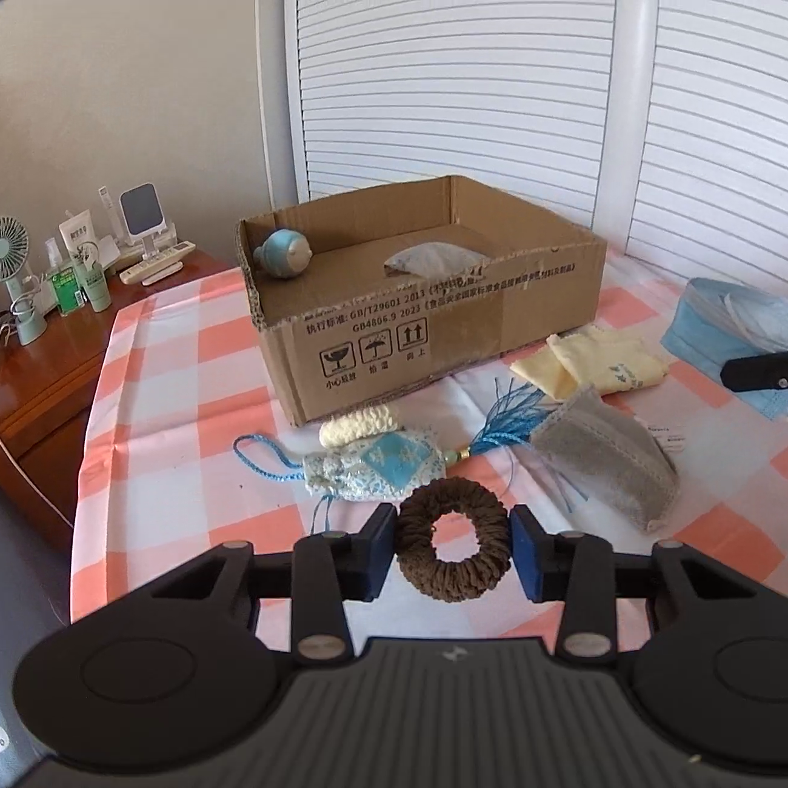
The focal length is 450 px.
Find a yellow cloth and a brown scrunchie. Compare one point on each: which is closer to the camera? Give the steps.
Yellow cloth: pixel (609, 359), depth ≈ 32.6 cm
Brown scrunchie: pixel (447, 581), depth ≈ 13.4 cm
Compare the depths: 13.4 < 32.6
Answer: brown scrunchie
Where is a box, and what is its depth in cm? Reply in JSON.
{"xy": [350, 334], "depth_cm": 25.2}
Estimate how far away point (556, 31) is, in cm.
42.4
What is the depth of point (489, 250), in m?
0.449
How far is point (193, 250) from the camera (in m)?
0.617
